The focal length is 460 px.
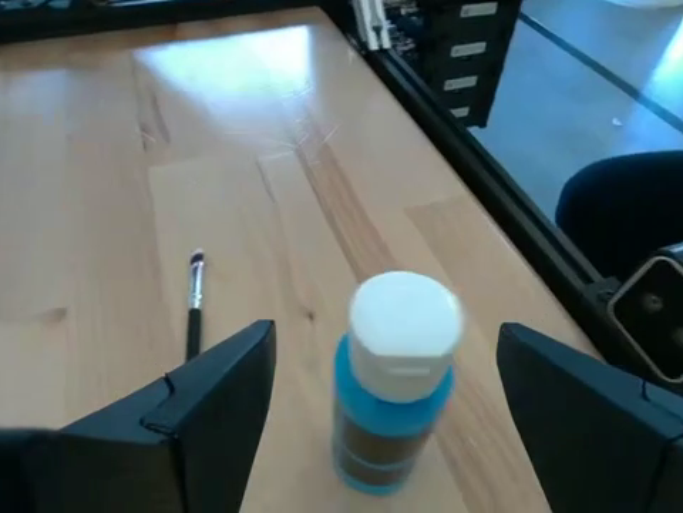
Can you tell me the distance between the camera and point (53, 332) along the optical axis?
21.5cm

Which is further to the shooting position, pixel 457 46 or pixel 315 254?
pixel 457 46

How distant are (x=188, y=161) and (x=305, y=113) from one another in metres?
0.09

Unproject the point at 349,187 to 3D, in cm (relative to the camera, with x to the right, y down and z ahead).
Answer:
(0.5, -4.3, 28.9)

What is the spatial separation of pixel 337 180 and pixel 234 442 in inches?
9.00

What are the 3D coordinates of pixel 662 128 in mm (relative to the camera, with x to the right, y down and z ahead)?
(1248, -496, 1777)

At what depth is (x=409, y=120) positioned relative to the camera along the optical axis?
1.122 feet

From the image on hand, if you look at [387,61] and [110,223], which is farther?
[387,61]

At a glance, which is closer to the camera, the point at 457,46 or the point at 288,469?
the point at 288,469

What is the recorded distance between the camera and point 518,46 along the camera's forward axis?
7.230 feet

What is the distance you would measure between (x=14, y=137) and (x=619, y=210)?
636 mm

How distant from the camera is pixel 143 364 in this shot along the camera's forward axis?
206mm

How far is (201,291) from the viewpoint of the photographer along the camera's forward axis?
23.2 cm

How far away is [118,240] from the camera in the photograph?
25.3 centimetres

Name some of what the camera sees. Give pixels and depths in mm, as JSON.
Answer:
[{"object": "blue paint bottle", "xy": [396, 379], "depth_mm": 106}]

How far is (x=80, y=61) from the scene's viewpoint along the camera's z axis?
37.8cm

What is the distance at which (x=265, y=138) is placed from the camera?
31.8 centimetres

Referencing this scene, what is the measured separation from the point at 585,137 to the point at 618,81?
0.52 meters
